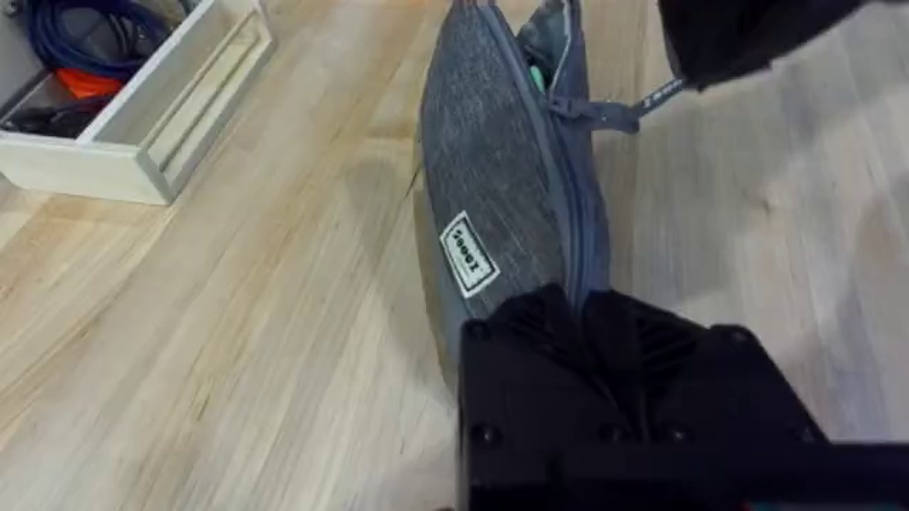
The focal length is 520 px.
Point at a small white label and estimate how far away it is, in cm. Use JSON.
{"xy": [475, 268], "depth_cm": 22.9}
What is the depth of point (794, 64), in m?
0.381
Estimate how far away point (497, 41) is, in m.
0.260
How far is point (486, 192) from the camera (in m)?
0.229
